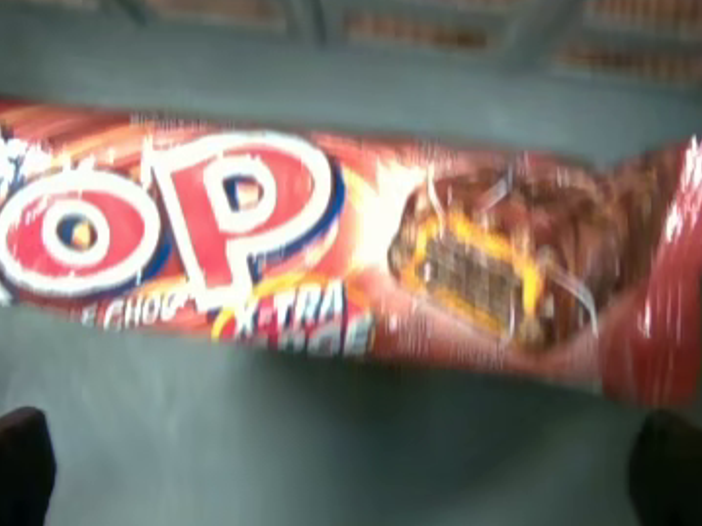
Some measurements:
<question>Vertically, in the tool's frame, how far is it from the tool tip's line to the crinkly packet, in cm?</question>
<answer>Up: 1.7 centimetres.</answer>
<question>Forward gap along the gripper's axis between gripper tips and the crinkly packet, in cm?</question>
<answer>~3.4 centimetres.</answer>
